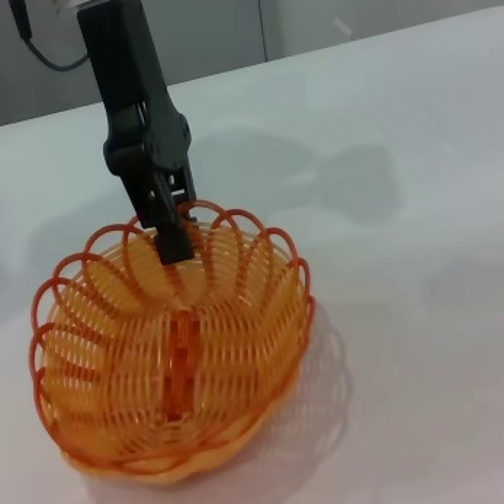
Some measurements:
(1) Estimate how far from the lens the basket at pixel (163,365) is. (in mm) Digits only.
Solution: 436
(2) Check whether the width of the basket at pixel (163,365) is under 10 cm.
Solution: No.
